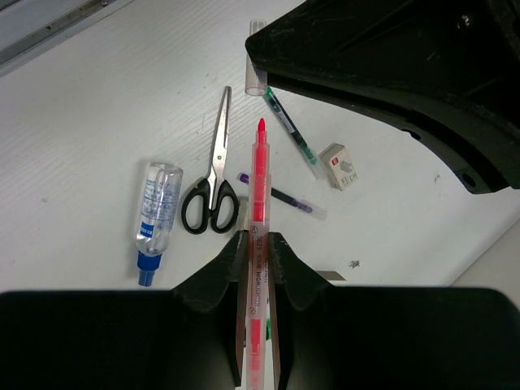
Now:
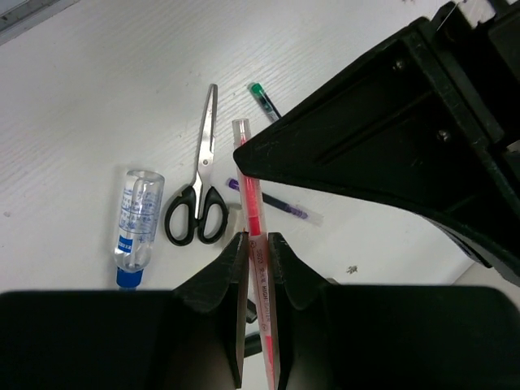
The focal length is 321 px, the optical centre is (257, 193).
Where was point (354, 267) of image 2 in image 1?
[356, 262]
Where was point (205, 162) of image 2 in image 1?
[219, 157]
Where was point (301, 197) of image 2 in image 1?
[307, 192]
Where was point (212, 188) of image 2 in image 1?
[225, 181]
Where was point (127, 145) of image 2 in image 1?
[150, 140]
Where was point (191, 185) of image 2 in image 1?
[206, 178]
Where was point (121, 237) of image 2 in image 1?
[143, 223]
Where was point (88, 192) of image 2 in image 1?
[115, 182]
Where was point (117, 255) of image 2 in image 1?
[139, 240]
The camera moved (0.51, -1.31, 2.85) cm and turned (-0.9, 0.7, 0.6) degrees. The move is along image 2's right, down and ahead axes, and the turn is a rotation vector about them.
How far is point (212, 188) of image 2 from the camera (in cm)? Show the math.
Match in image 1: (225, 181)
Lens distortion: small
With the camera's turn undone = (225, 181) rotated by (0.9, -0.7, -0.6) degrees = (221, 176)
Disparity in y = 176 − 188 = -12 px
Pixels from centre = 176 − 193 = -17 px
Depth = (focal length × move down − pixels from centre × move ahead) / disparity = (321 × (-1.31) − (-17) × 2.85) / (-12) = (-420.51 − (-48.45)) / (-12) = -372.06 / (-12) = 31.0 cm
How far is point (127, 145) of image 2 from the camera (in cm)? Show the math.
Match in image 1: (150, 140)
Lens distortion: small
With the camera's turn undone = (150, 140) rotated by (0.9, -0.7, -0.6) degrees = (145, 136)
Disparity in x = 145 − 127 = 18 px
Pixels from centre = 145 − 257 = -112 px
Depth = (focal length × move right − pixels from centre × move ahead) / disparity = (321 × 0.51 − (-112) × 2.85) / 18 = (163.71 − (-319.2)) / 18 = 482.91 / 18 = 26.8 cm
